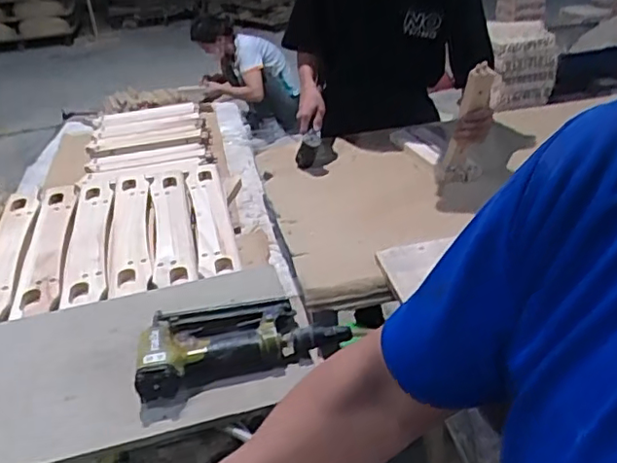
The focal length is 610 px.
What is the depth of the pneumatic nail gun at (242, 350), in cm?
77.4
